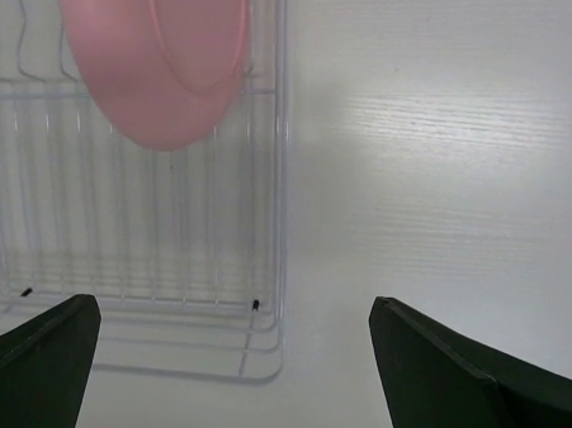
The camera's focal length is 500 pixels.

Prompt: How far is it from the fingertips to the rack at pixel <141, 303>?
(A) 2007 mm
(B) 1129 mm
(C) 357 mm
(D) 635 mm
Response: (C) 357 mm

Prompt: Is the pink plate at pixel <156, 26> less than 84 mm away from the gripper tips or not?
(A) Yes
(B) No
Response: (B) No

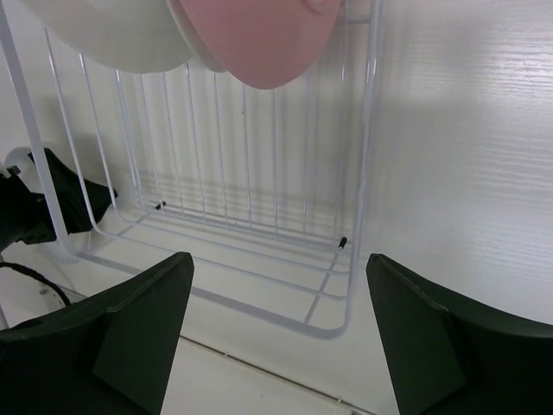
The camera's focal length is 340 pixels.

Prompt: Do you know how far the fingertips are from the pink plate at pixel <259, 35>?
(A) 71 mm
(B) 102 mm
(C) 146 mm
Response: (B) 102 mm

